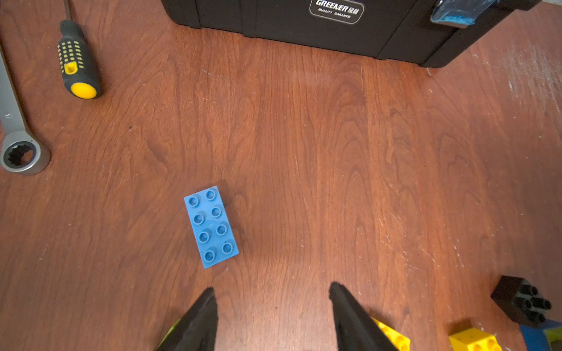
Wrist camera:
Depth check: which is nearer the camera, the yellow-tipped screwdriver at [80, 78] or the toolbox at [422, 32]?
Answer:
The yellow-tipped screwdriver.
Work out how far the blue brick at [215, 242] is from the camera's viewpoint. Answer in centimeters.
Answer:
17.4 centimeters.
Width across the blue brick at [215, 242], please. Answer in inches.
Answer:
1.2 inches.
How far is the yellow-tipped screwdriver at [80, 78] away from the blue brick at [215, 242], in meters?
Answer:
0.196 meters.
